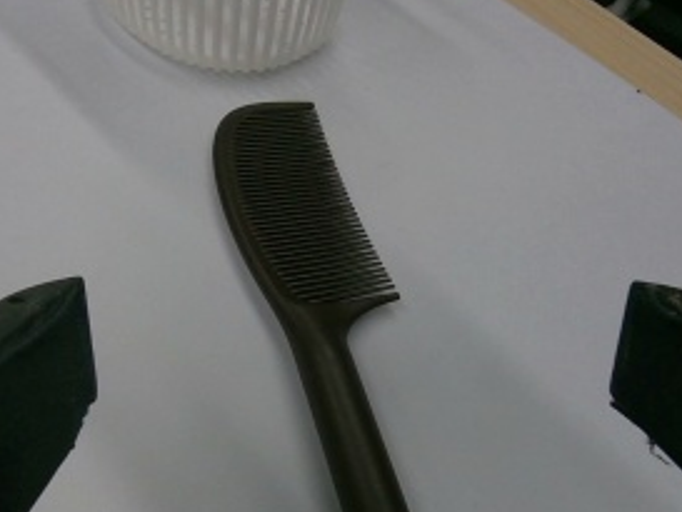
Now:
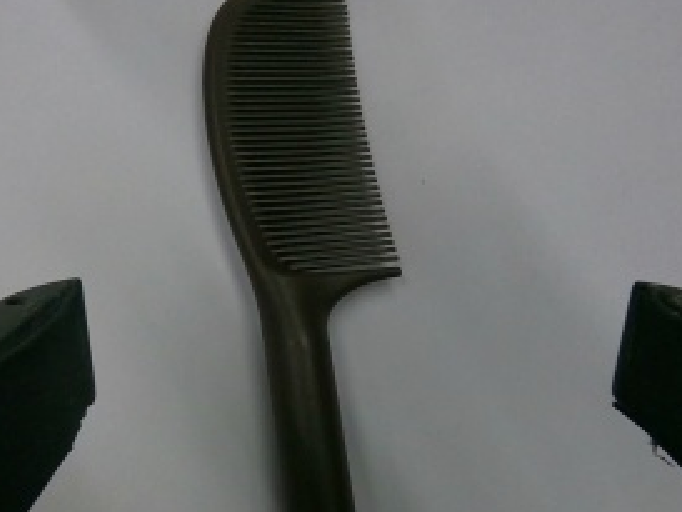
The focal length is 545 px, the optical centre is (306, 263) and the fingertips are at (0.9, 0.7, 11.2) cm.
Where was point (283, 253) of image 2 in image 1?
[300, 291]
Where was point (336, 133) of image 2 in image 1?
[325, 200]
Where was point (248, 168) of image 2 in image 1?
[261, 230]
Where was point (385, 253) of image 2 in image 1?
[384, 283]
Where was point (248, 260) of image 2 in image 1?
[271, 299]
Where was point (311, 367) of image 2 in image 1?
[339, 373]
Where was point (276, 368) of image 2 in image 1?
[309, 380]
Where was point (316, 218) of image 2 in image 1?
[321, 262]
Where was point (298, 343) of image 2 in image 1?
[325, 356]
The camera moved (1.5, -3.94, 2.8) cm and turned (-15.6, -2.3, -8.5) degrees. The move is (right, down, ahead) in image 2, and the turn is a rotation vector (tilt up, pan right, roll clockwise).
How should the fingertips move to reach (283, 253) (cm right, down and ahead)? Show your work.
In image 1: (300, 291)
Lens distortion: small
Without the rotation = (300, 291) rotated by (15.6, 2.3, 8.5) degrees = (329, 142)
Parallax in y = 142 - 253 = -111 px
Pixels from centre = 142 - 263 = -121 px
Depth = (focal length · move down - pixels from centre · move ahead) / parallax = (545 · (-3.94) - (-121) · 2.8) / (-111) = (-2147.3 - (-338.8)) / (-111) = -1808.5 / (-111) = 16.3 cm
Right of the camera = (x - centre x) · depth / focal length = (283 - 306) · 16.3 / 545 = -0.7 cm
Down from the camera = (y - centre y) · depth / focal length = (253 - 263) · 16.3 / 545 = -0.3 cm
Offset = (right, down, depth) - fingertips = (-0.7, -0.3, 16.3) - (0.9, 0.7, 11.2) = (-1.6, -1.0, 5.1) cm
Between the fingers? no
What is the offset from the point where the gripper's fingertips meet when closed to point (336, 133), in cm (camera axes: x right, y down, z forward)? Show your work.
In image 1: (325, 200)
Lens distortion: small
Without the rotation = (325, 200) rotated by (15.6, 2.3, 8.5) degrees = (371, 46)
Parallax in y = 46 - 133 = -87 px
Pixels from centre = 46 - 263 = -217 px
Depth = (focal length · move down - pixels from centre · move ahead) / parallax = (545 · (-3.94) - (-217) · 2.8) / (-87) = (-2147.3 - (-607.6)) / (-87) = -1539.7 / (-87) = 17.7 cm
Right of the camera = (x - centre x) · depth / focal length = (336 - 306) · 17.7 / 545 = 1.0 cm
Down from the camera = (y - centre y) · depth / focal length = (133 - 263) · 17.7 / 545 = -4.2 cm
Offset = (right, down, depth) - fingertips = (1.0, -4.2, 17.7) - (0.9, 0.7, 11.2) = (0.1, -4.9, 6.5) cm
Between the fingers? no
